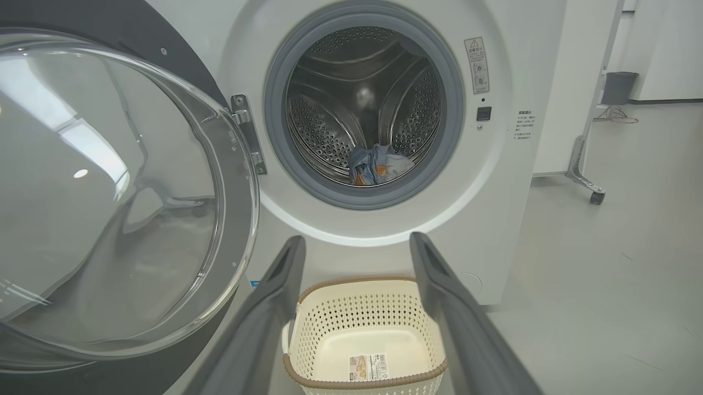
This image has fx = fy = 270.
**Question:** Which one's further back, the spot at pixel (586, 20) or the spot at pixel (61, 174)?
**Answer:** The spot at pixel (586, 20).

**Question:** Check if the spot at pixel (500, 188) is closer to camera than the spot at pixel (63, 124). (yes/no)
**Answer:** No.

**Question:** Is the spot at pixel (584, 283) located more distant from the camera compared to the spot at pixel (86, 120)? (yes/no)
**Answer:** Yes.

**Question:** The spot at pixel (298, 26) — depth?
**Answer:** 0.370 m.

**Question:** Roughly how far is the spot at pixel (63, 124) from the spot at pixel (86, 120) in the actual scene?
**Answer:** 0.018 m.

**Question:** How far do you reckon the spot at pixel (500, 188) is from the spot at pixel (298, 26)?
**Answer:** 0.422 m.

